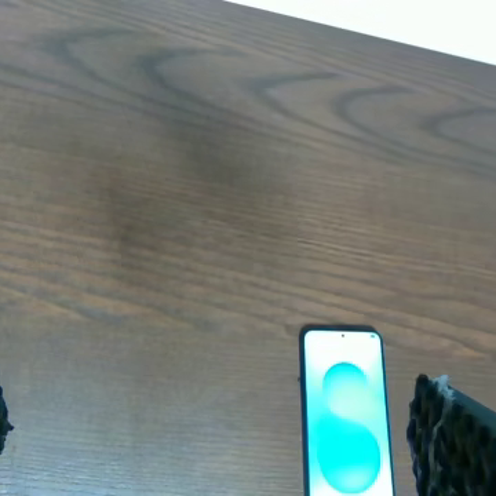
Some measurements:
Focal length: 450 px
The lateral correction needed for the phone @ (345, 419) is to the right.
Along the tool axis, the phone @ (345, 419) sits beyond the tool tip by 0.20 m.
